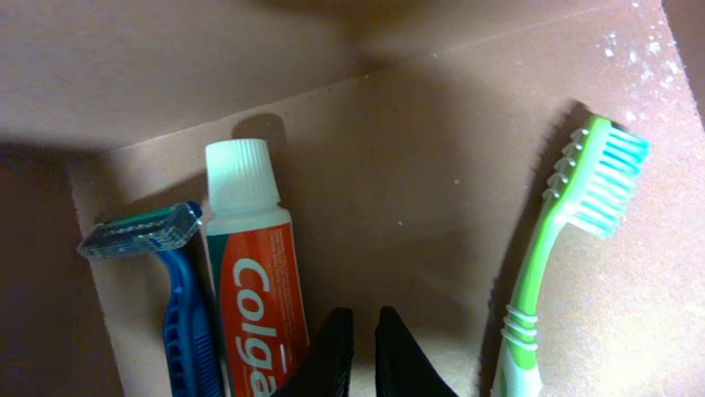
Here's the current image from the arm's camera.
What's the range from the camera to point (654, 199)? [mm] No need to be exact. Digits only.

104

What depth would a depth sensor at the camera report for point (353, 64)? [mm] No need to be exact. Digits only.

99

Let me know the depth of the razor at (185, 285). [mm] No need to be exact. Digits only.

101

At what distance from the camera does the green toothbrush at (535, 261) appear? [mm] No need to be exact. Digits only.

98

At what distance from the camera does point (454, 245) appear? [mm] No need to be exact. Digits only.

106

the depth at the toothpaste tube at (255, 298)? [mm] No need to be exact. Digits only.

86

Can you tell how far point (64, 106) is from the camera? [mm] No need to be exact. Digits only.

75

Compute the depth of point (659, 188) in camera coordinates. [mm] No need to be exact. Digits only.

104

